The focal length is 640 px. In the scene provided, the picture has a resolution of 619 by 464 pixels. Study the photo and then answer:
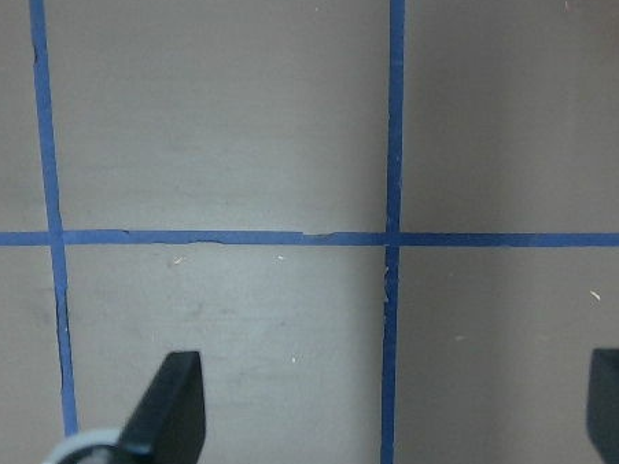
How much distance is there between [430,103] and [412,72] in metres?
0.024

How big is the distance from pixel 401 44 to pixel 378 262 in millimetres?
152

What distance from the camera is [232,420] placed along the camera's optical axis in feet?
1.625

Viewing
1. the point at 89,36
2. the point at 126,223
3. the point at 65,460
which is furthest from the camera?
the point at 126,223

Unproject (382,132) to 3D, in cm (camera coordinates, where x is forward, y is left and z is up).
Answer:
(43.7, -5.0, 6.8)

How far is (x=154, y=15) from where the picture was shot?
1.406ft

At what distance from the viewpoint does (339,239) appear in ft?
1.498

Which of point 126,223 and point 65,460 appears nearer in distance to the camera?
point 65,460

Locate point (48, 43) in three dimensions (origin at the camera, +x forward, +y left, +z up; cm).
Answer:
(43.8, 17.5, 12.7)

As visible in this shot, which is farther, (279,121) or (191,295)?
(191,295)

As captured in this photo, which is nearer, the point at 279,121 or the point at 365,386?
the point at 279,121

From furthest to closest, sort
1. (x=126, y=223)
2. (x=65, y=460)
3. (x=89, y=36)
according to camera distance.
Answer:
1. (x=126, y=223)
2. (x=89, y=36)
3. (x=65, y=460)

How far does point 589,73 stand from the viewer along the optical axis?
0.418 meters

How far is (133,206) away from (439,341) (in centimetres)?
24.0

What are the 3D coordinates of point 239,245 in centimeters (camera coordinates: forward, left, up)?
(46.3, 5.0, -0.9)

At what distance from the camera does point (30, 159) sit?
0.458m

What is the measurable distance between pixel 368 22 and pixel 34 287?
304mm

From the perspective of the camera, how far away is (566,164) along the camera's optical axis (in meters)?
0.433

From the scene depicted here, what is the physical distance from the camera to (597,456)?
1.584ft

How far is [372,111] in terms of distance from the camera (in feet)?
1.423

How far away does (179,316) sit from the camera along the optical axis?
0.478 m

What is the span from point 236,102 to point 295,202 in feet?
0.262

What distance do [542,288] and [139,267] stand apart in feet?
0.954
